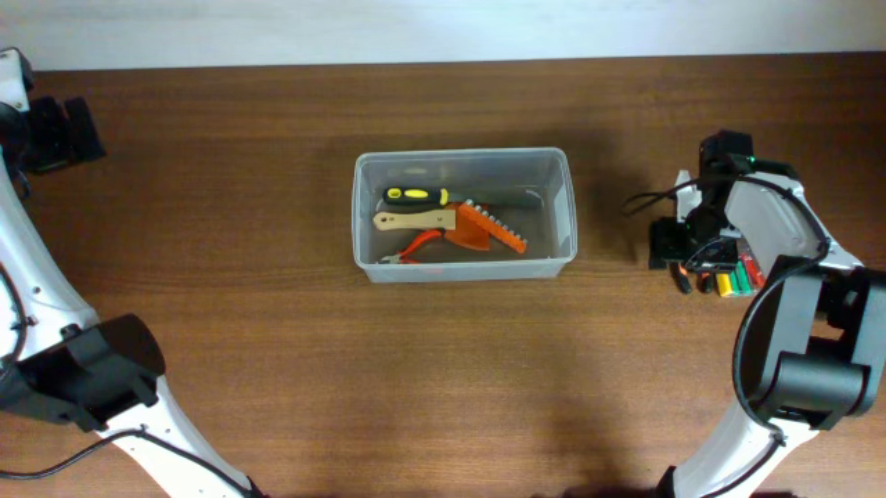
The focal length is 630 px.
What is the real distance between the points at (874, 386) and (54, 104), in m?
0.788
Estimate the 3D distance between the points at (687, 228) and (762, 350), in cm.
32.3
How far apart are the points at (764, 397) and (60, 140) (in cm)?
69.9
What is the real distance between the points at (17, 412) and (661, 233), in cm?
73.8
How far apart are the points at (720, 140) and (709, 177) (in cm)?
9.8
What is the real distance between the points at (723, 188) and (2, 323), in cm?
68.6
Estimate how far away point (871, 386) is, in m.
0.499
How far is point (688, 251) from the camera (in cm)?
83.0
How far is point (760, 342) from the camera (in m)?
0.520
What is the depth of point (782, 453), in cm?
57.0
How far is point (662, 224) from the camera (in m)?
0.859
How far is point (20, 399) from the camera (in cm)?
46.7
